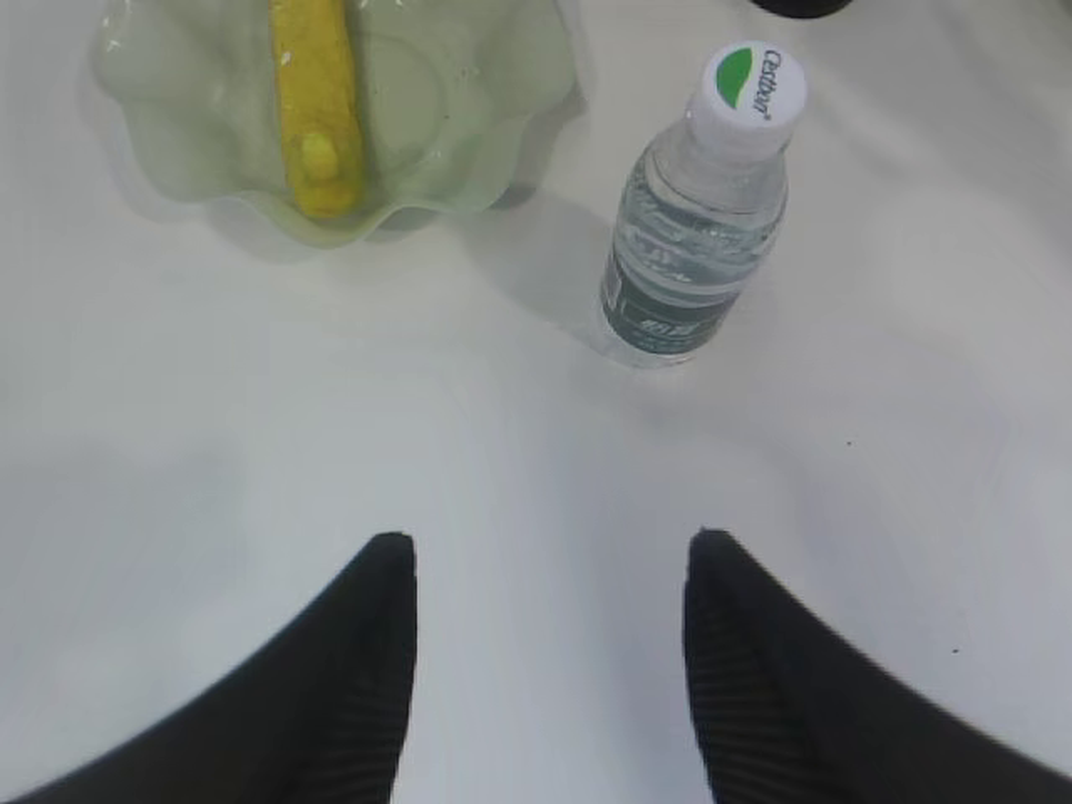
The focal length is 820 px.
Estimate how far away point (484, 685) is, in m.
0.348
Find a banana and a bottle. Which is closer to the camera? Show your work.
Banana: at (315, 86), depth ~ 39.7 cm
Bottle: at (690, 235), depth ~ 28.4 cm
Comparison: 28.4 < 39.7
Closer: bottle
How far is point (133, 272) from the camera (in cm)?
40.6
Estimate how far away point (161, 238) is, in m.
0.413
